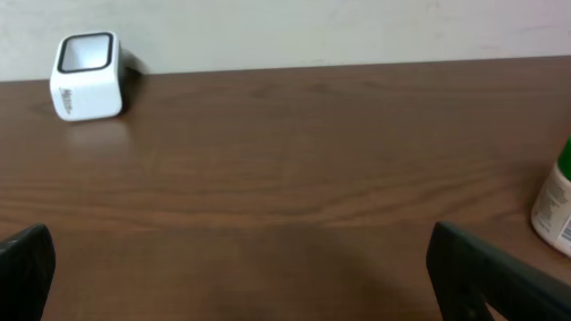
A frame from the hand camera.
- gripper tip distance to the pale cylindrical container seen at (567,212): 293 millimeters.
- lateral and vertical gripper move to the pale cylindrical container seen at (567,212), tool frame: 237 millimeters right and 96 millimeters down.
